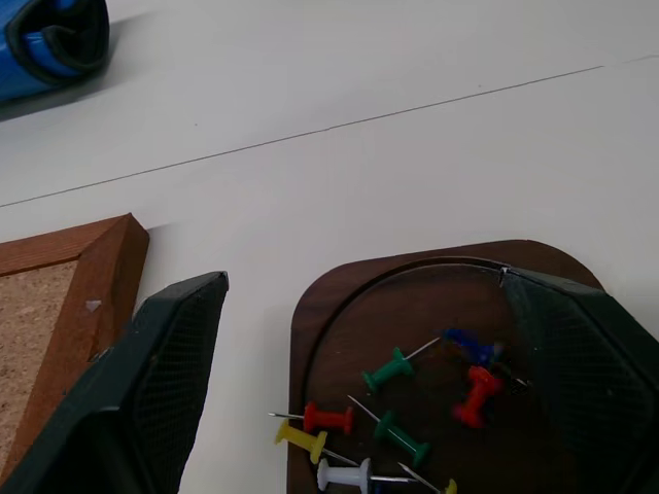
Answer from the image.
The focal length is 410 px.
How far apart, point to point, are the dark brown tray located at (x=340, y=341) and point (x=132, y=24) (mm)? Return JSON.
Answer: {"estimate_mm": 384}
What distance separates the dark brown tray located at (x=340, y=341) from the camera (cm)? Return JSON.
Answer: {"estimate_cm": 13.9}
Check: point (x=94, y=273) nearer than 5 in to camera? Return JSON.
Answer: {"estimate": false}
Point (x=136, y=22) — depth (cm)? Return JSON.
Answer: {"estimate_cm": 37.1}
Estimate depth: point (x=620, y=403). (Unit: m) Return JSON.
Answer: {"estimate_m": 0.061}
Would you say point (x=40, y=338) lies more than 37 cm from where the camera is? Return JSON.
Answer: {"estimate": false}
